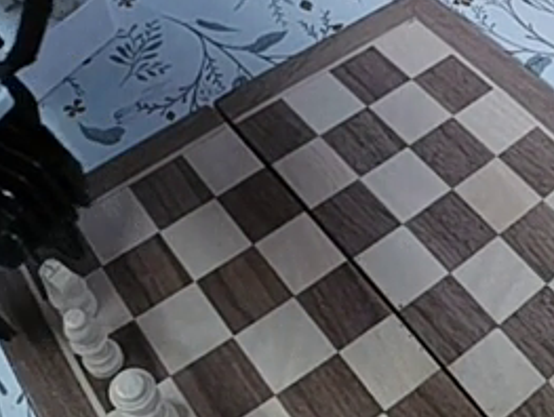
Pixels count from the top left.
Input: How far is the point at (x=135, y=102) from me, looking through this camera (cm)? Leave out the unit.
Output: 39.3
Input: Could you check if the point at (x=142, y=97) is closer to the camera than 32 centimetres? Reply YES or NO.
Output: NO
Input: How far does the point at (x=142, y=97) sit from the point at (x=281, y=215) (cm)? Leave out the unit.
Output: 12.8
